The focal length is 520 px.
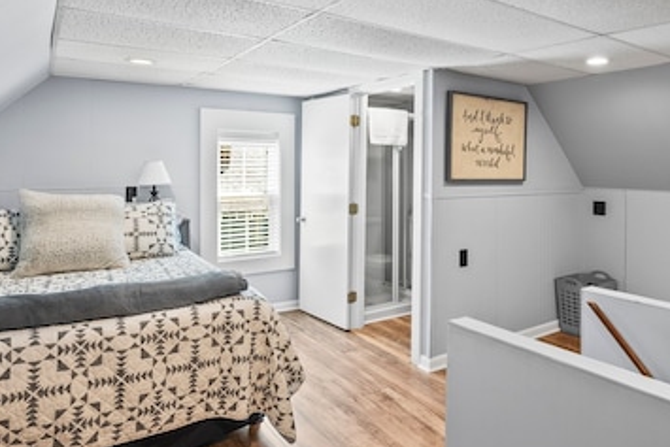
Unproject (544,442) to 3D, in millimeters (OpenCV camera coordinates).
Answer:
(706, 720, 1729)

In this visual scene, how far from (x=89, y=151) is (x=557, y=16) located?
3.74 metres

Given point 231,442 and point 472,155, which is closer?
point 231,442

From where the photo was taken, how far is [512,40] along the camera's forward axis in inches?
99.5

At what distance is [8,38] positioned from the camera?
7.78 feet

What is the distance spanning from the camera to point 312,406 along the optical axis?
3369 mm

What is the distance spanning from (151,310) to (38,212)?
160 centimetres

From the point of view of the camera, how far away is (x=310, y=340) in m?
4.54

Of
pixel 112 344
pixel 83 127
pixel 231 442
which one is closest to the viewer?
pixel 112 344

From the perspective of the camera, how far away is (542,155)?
13.4 ft

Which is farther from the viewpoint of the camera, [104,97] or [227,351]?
[104,97]

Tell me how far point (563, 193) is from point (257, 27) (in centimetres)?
302

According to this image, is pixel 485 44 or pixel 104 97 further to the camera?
pixel 104 97

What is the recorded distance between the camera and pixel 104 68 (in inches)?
153

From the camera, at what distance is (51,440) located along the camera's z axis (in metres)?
2.53

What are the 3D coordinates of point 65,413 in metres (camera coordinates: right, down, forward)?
(-1.07, 0.76, 2.53)

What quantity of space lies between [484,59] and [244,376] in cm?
224

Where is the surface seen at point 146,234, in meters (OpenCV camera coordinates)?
(-1.33, 0.05, 4.18)

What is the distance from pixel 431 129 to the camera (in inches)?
140

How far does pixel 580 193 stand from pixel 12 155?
4511 mm

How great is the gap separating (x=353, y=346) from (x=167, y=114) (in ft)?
8.25

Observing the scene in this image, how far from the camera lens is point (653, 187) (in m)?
3.76

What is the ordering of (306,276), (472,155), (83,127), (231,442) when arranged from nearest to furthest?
(231,442)
(472,155)
(83,127)
(306,276)
